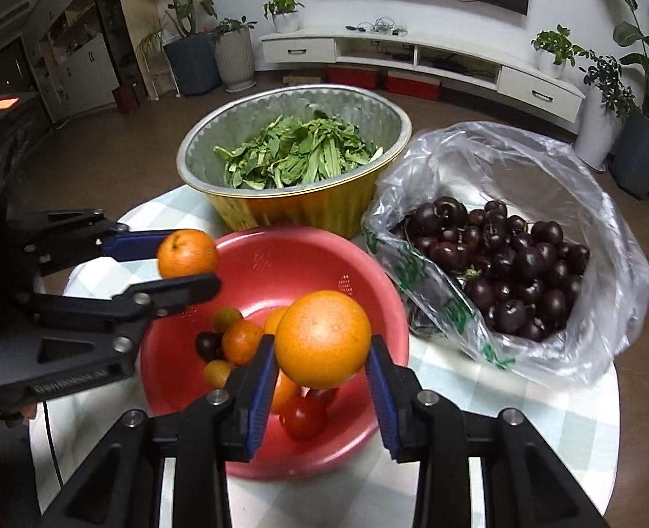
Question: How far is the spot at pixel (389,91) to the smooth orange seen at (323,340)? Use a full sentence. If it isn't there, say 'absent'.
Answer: The estimated distance from the smooth orange seen at (323,340) to the spot at pixel (389,91) is 195.8 cm.

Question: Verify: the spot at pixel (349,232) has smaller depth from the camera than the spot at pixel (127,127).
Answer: Yes.

